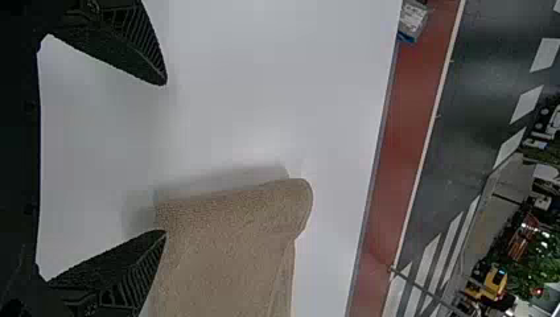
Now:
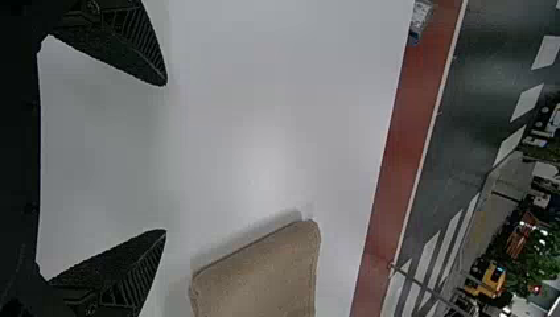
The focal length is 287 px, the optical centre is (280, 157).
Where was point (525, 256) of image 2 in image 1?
[526, 259]
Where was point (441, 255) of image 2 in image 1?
[442, 258]
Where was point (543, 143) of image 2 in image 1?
[543, 145]
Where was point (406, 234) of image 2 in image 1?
[406, 237]
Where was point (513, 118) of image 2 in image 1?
[512, 120]
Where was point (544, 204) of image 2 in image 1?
[546, 206]
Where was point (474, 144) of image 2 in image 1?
[474, 147]
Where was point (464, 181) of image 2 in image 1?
[464, 183]
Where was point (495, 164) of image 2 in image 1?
[496, 166]
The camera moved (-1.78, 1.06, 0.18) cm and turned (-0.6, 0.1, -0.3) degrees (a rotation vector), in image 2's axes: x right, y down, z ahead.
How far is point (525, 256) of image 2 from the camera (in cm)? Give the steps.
In image 1: (526, 259)
Lens distortion: small
With the camera's turn undone = (526, 259) rotated by (0.6, -0.1, 0.3) degrees = (524, 257)
Shift in x = 524 − 525 = -1 px, too small to triangulate
Estimated depth ≈ 781.7 cm
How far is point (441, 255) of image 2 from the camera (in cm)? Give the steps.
In image 1: (442, 258)
Lens distortion: small
With the camera's turn undone = (442, 258) rotated by (0.6, -0.1, 0.3) degrees = (440, 255)
Shift in x = 440 − 441 = -1 px, too small to triangulate
Estimated depth ≈ 500.8 cm
